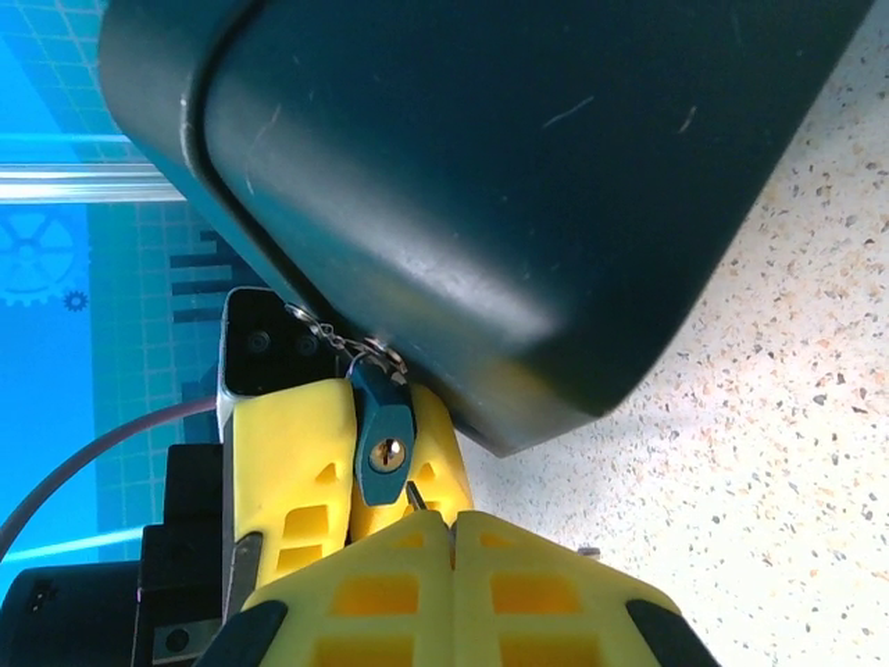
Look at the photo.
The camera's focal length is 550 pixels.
1. Along whichever side is longest, how long is the padlock (centimeters)?
3.0 cm.
2. Which is closest to the camera between the padlock and the box?
The box.
3. How wide does the hand have to open to take the padlock (centimeters)?
1.2 cm.
4. Can you tell how far the key is from the camera (centimeters)?
12.9 cm.
